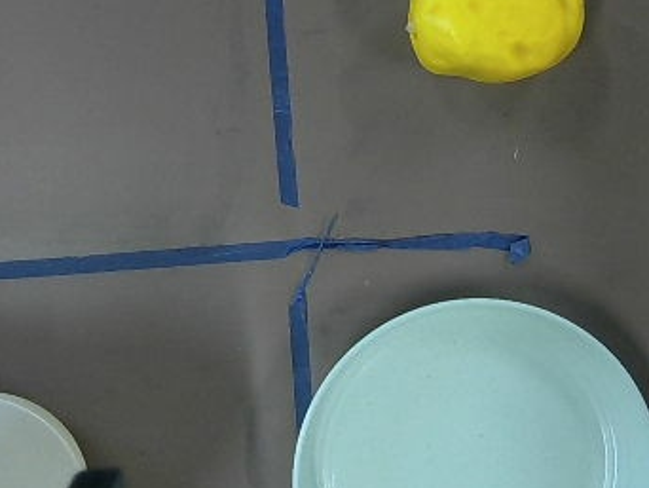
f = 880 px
Say the depth of point (511, 475). (Unit: mm) Just the number.
502
How far is point (424, 395) to point (596, 342) (mm)? Just the number.
97
I'm checking: point (107, 76) further than 200 mm from the camera? Reply YES or NO.
YES
What's the camera's distance to point (397, 23) (mm)? Just the number.
476
Checking: how far is point (424, 395) from my camera right now (mm)? Just the number.
495
Please determine how far apart point (511, 475) and point (186, 135) are. (Unit: mm) Just the number.
261
Estimate the camera's range to point (186, 135). (Unit: mm) Just the number.
483
